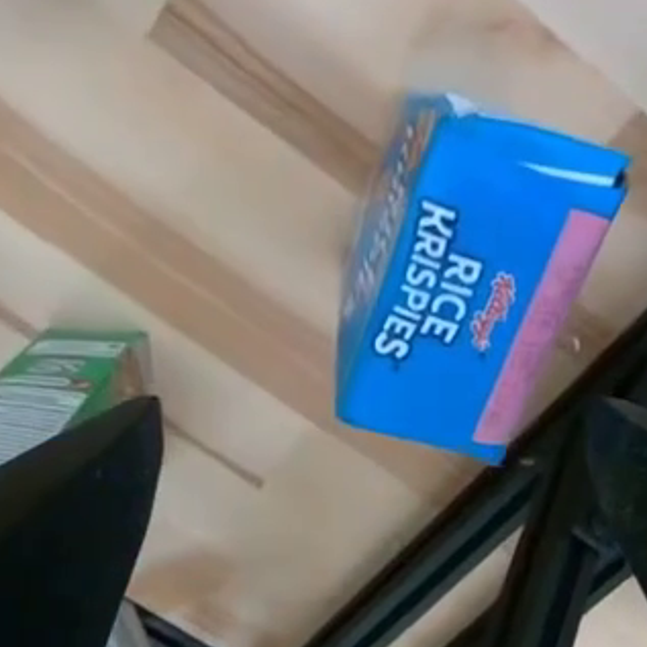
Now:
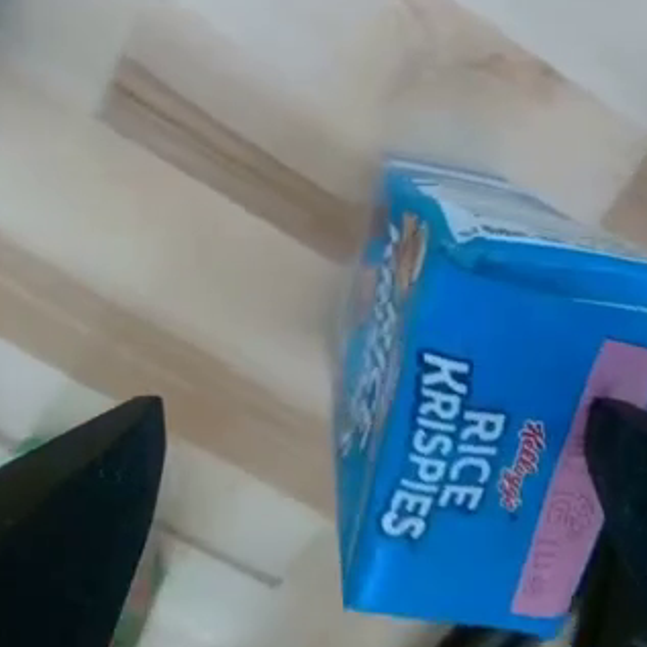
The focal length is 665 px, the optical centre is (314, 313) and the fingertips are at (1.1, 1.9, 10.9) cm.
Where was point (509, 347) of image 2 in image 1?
[492, 206]
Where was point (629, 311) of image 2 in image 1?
[589, 182]
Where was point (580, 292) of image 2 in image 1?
[551, 164]
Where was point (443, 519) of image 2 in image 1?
[423, 345]
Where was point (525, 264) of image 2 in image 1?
[510, 136]
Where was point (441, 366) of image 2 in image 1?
[434, 212]
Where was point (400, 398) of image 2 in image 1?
[401, 240]
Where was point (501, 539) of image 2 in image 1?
[468, 374]
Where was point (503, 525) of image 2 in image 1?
[472, 361]
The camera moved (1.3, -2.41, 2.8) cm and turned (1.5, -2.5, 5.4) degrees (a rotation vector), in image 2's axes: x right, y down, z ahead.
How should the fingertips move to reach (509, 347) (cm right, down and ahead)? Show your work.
In image 1: (492, 206)
Lens distortion: small
Corrected for the turn = (492, 206) rotated by (-1.5, 2.5, -5.4) degrees = (512, 205)
Disparity in y = 205 - 347 = -142 px
Pixels from centre = 205 - 313 = -108 px
Depth = (focal length * move down - pixels from centre * move ahead) / disparity = (665 * (-2.41) - (-108) * 2.8) / (-142) = (-1602.65 - (-302.4)) / (-142) = -1300.25 / (-142) = 9.2 cm
Right of the camera = (x - centre x) * depth / focal length = (509 - 314) * 9.2 / 665 = 2.7 cm
Down from the camera = (y - centre y) * depth / focal length = (347 - 313) * 9.2 / 665 = 0.5 cm
From the fingertips = (right, down, depth) - fingertips = (2.7, 0.5, 9.2) - (1.1, 1.9, 10.9) = (1.6, -1.4, -1.7) cm
Between the fingers? no
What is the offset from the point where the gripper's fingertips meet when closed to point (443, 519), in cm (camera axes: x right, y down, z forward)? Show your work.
In image 1: (423, 345)
Lens distortion: small
Corrected for the turn = (423, 345) rotated by (-1.5, 2.5, -5.4) degrees = (457, 351)
Disparity in y = 351 - 519 = -168 px
Pixels from centre = 351 - 313 = 38 px
Depth = (focal length * move down - pixels from centre * move ahead) / disparity = (665 * (-2.41) - 38 * 2.8) / (-168) = (-1602.65 - 106.4) / (-168) = -1709.05 / (-168) = 10.2 cm
Right of the camera = (x - centre x) * depth / focal length = (443 - 314) * 10.2 / 665 = 2.0 cm
Down from the camera = (y - centre y) * depth / focal length = (519 - 313) * 10.2 / 665 = 3.2 cm
From the fingertips = (right, down, depth) - fingertips = (2.0, 3.2, 10.2) - (1.1, 1.9, 10.9) = (0.9, 1.3, -0.7) cm
Between the fingers? yes
